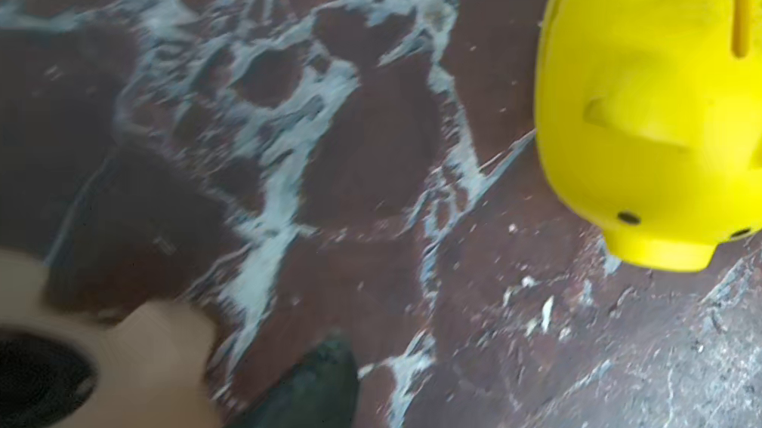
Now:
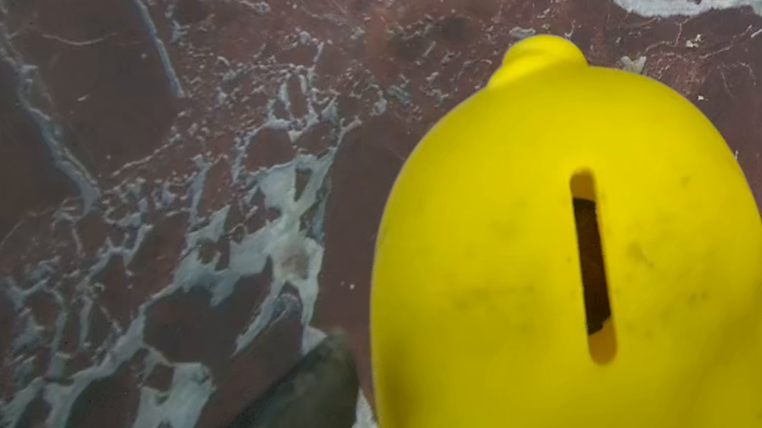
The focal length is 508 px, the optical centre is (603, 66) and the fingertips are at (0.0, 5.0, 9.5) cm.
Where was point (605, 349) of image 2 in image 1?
[740, 49]
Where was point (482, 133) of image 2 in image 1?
out of view
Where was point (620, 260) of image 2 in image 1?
[757, 6]
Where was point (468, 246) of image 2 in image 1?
out of view
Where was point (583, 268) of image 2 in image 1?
[735, 3]
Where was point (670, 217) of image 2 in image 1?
out of view
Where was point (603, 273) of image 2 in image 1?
[745, 10]
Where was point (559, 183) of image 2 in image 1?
out of view
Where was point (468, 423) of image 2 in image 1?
[652, 64]
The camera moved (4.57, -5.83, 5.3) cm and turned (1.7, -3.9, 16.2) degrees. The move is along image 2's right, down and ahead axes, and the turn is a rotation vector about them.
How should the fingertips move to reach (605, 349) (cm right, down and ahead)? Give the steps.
Same point in image 1: (740, 49)
Lens distortion: small
With the camera's turn undone = (740, 49) rotated by (-1.7, 3.9, -16.2) degrees = (769, 21)
Parallax in y = 21 - 349 = -328 px
Pixels from centre = 21 - 66 = -45 px
Depth = (focal length × move down - pixels from centre × move ahead) / parallax = (508 × (-5.83) - (-45) × 5.3) / (-328) = (-2961.64 - (-238.5)) / (-328) = -2723.14 / (-328) = 8.3 cm
Right of the camera ≈ 0.0 cm
Down from the camera ≈ 4.3 cm
Offset = (right, down, depth) - fingertips = (0.0, 4.3, 8.3) - (0.0, 5.0, 9.5) = (0.0, -0.7, -1.2) cm
If I closed now, would that point be between the fingertips? maybe
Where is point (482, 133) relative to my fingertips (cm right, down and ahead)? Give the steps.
Same point in image 1: out of view, so can't triangulate
Estimated depth ≈ 10.7 cm
Right of the camera = (x - centre x) × depth / focal length = (482 - 603) × 10.7 / 508 = -2.5 cm
Down from the camera = (y - centre y) × depth / focal length = (133 - 66) × 10.7 / 508 = 1.4 cm
Offset = (right, down, depth) - fingertips = (-2.5, 1.4, 10.7) - (0.0, 5.0, 9.5) = (-2.5, -3.6, 1.2) cm
If I closed now, would that point be between the fingertips? no
